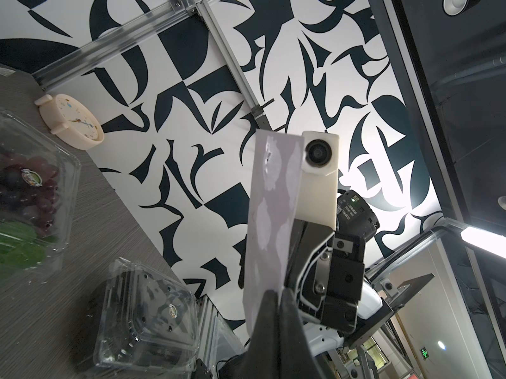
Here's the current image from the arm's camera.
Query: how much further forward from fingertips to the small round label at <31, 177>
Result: Looks like 19.2 centimeters.
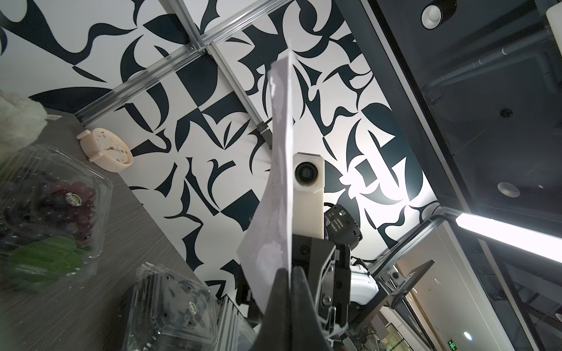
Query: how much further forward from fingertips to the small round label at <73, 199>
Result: Looks like 20.3 centimeters.
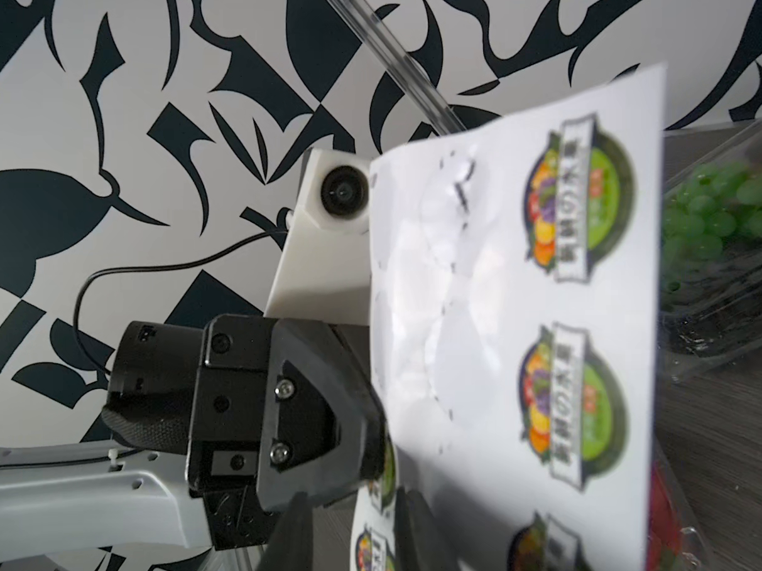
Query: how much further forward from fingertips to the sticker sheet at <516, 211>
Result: Looks like 0.6 centimeters.
